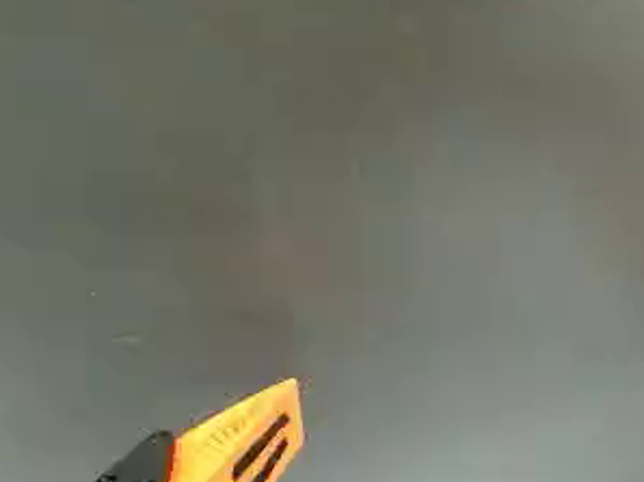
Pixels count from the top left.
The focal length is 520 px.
Please determine how far apart the surface at 273,377 and the surface at 400,338 are.
(A) 15.7 cm
(B) 5.3 cm
(C) 9.1 cm
Answer: B
Along the viewing direction, how far away is the surface at 273,377?
(A) 20.6 cm
(B) 30.9 cm
(C) 9.1 cm
(D) 13.7 cm
Answer: A
At what distance from the camera does the surface at 444,344 appear?
(A) 36.9 cm
(B) 18.1 cm
Answer: B
